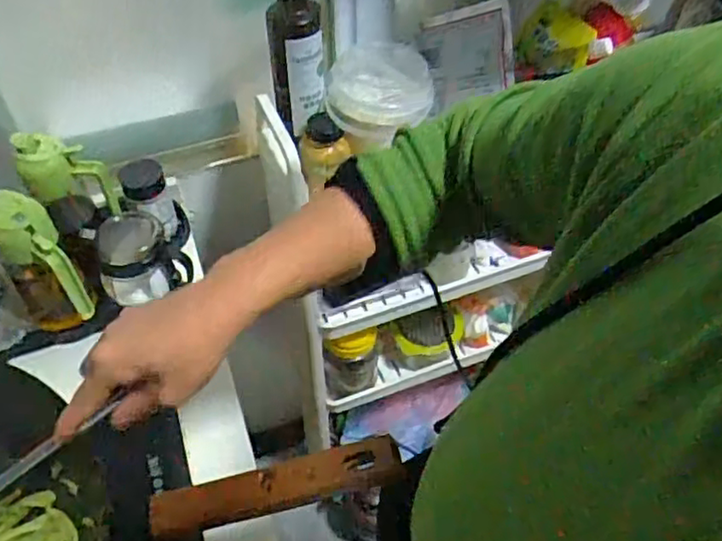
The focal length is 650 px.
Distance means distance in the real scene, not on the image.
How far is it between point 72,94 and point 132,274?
265 mm

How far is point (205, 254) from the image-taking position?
0.96 metres

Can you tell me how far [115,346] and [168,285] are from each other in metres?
0.35

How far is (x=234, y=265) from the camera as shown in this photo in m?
0.44

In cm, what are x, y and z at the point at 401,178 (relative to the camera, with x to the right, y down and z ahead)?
(2.7, -6.3, 44.7)

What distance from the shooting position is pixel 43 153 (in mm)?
694

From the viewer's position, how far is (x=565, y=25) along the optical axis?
29.65 inches

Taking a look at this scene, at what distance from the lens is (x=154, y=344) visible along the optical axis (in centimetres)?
40.9

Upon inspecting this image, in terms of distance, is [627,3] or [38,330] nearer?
[627,3]

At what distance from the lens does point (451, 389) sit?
4.315 feet

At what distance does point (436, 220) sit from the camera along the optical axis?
45.8 centimetres

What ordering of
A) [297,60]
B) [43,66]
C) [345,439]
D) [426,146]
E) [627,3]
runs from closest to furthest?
1. [426,146]
2. [627,3]
3. [297,60]
4. [43,66]
5. [345,439]

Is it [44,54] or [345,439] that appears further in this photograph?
[345,439]

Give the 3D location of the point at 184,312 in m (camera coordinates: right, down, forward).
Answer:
(-0.116, 0.028, 0.423)

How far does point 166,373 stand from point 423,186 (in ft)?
0.69

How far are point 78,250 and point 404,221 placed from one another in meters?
0.40

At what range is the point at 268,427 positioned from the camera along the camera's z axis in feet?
4.47

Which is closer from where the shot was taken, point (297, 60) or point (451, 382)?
point (297, 60)

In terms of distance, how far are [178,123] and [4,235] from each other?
0.28 metres

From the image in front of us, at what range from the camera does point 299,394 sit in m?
1.34

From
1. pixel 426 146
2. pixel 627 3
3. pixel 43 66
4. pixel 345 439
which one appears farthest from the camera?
pixel 345 439

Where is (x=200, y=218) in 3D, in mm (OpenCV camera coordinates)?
(-231, -75, 927)

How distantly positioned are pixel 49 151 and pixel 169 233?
182 millimetres
